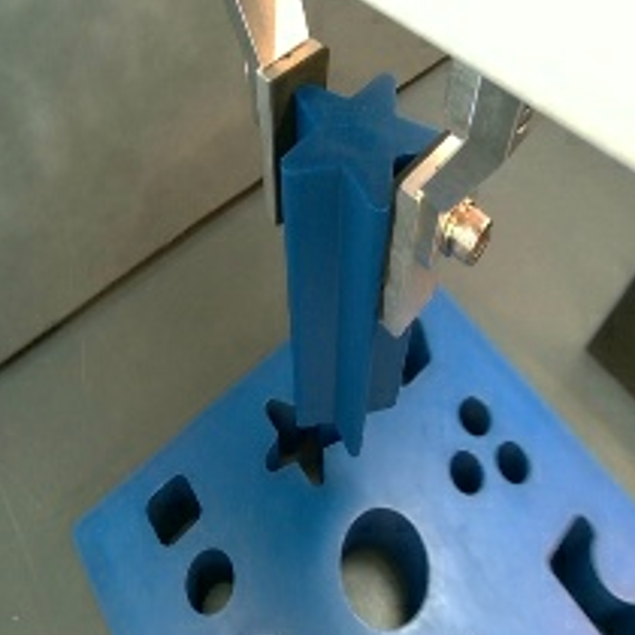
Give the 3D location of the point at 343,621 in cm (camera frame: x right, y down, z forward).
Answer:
(1.2, 10.3, 21.0)

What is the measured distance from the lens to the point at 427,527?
0.756ft

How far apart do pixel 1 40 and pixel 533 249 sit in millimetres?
395

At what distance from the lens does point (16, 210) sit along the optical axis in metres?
0.310

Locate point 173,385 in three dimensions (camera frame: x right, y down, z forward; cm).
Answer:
(-9.7, 3.5, 31.7)

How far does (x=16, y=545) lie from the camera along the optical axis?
266 mm

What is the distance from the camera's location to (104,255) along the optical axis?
34.4 cm

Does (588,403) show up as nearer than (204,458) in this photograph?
No

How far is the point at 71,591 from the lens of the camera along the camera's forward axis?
25.6 centimetres

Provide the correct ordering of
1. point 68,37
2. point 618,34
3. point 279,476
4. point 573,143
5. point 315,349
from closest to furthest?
point 618,34, point 315,349, point 279,476, point 68,37, point 573,143

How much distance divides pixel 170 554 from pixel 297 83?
170mm

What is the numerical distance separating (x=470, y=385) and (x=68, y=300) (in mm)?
274

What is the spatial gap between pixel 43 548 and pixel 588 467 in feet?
0.999

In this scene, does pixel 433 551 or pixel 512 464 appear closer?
pixel 433 551

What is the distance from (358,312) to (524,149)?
0.370m

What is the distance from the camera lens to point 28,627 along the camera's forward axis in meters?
0.246

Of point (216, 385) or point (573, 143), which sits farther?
point (573, 143)

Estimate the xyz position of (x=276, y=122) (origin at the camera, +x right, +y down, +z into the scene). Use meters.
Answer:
(-0.012, -0.043, 0.140)

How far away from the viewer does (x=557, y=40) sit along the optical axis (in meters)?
0.067

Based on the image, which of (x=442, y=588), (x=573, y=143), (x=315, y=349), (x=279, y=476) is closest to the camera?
(x=315, y=349)

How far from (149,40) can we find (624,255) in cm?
39.2

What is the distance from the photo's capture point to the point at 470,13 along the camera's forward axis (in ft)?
0.249

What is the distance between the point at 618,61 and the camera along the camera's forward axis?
0.063 meters
